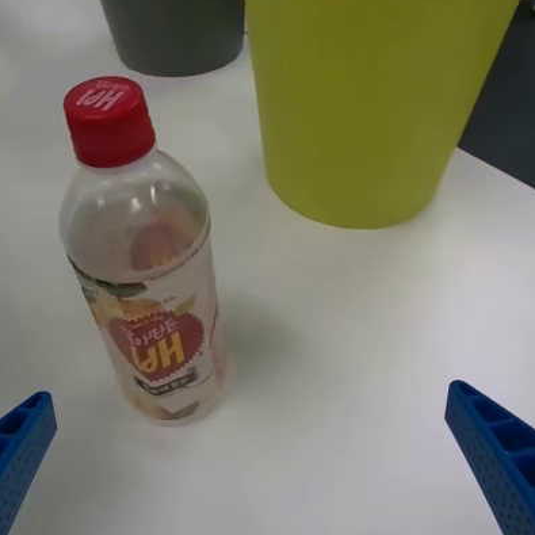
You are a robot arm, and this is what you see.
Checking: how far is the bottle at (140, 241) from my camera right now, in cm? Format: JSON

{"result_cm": 21.8}

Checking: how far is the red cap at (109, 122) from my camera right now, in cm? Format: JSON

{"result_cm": 18.9}

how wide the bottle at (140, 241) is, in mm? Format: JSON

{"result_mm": 62}

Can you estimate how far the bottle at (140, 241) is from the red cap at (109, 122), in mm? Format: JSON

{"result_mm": 51}

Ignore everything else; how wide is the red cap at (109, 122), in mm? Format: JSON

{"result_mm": 29}

